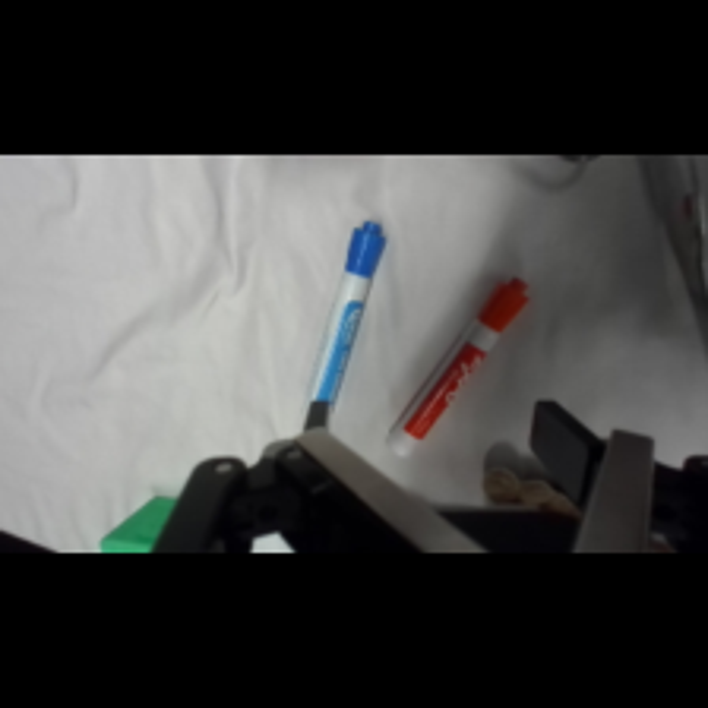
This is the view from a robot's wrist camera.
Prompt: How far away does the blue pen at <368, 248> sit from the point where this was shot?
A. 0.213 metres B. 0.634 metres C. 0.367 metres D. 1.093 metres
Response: A

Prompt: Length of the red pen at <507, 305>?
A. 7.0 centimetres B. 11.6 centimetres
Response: B

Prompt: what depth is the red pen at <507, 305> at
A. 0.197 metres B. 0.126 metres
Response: A

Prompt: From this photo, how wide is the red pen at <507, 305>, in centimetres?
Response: 1.5 centimetres

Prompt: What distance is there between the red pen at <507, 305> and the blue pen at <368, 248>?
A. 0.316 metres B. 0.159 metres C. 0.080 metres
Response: C

